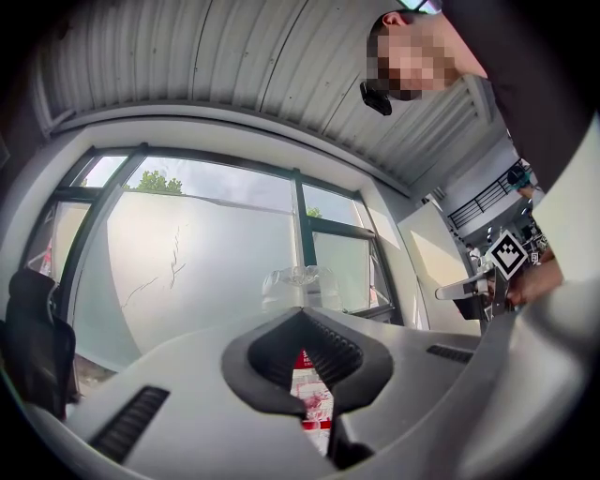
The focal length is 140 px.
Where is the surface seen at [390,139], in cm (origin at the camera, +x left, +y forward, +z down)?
(-117.1, 142.5, -128.5)

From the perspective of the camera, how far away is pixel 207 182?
1.026m

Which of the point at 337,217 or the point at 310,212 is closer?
the point at 310,212

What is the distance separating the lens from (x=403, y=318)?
1.043 meters

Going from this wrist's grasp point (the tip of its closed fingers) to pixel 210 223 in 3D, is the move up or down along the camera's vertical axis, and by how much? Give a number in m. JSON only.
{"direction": "up", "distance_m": 0.156}

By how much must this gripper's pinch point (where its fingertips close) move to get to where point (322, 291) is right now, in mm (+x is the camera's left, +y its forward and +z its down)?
(-49, 225, 77)

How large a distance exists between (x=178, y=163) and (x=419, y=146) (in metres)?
2.949

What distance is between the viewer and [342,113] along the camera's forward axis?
119.3cm

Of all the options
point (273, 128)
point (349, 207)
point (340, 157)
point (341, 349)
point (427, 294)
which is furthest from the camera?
point (349, 207)

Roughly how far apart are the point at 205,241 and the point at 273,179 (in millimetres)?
890

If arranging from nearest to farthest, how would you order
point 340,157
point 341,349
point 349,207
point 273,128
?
point 341,349 → point 273,128 → point 340,157 → point 349,207

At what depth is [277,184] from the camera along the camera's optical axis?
1348 mm

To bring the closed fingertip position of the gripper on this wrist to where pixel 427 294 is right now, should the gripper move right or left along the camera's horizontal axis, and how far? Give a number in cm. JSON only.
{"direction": "right", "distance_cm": 106.3}

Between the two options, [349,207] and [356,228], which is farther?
[349,207]

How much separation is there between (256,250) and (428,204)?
1471 mm

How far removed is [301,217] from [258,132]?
0.877 m

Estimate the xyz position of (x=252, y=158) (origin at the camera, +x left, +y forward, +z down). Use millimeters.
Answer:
(476, 1283, -804)

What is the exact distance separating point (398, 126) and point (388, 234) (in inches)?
54.09

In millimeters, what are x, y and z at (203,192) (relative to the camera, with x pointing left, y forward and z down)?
(758, 968, -362)

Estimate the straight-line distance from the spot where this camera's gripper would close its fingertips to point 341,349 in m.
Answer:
0.051

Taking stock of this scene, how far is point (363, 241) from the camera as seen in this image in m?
1.452

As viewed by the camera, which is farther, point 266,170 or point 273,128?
point 266,170

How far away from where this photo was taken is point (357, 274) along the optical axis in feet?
3.916

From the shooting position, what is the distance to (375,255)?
1411mm

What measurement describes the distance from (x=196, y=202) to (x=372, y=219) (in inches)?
69.60

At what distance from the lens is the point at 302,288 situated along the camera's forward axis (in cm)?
33.2

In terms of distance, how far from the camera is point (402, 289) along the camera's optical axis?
1125mm
